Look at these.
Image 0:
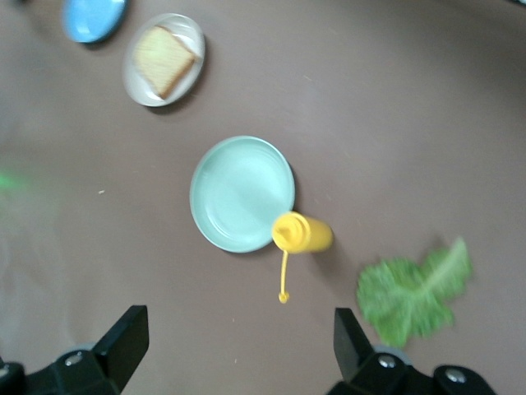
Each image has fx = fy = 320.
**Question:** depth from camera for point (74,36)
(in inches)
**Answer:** 31.1 inches

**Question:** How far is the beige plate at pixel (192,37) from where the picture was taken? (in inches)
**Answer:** 25.5 inches

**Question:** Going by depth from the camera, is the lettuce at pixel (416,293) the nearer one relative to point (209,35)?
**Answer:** yes

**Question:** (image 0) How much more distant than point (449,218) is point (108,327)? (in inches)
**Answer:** 9.1 inches

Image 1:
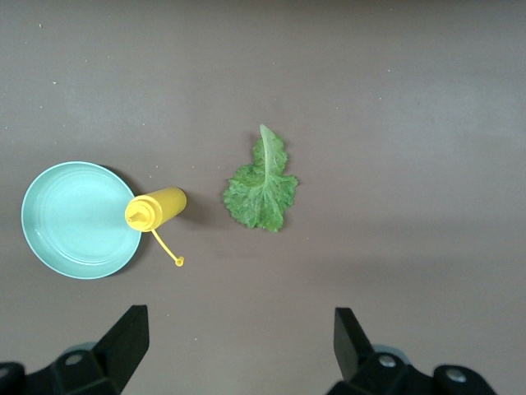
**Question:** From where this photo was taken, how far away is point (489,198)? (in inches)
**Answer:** 21.3 inches

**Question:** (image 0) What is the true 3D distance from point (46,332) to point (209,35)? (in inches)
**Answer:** 30.1 inches

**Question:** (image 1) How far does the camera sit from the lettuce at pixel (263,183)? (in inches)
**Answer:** 20.5 inches

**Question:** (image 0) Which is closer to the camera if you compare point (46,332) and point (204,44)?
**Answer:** point (204,44)

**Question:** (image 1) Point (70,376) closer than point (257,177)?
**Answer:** yes

